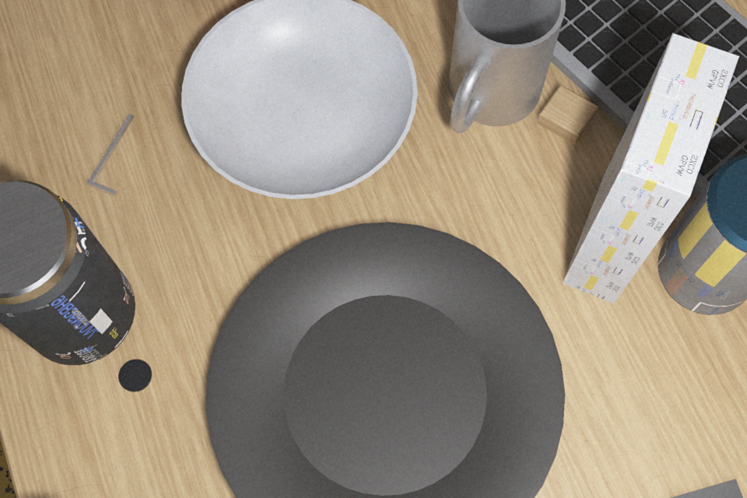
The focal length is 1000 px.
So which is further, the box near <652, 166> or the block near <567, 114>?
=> Probably the block.
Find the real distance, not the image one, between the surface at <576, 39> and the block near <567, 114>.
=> Looks like 2.5 in.
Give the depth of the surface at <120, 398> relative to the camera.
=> I'd say 26.1 in.
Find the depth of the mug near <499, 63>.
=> The camera is 25.6 in from the mug near <499, 63>.
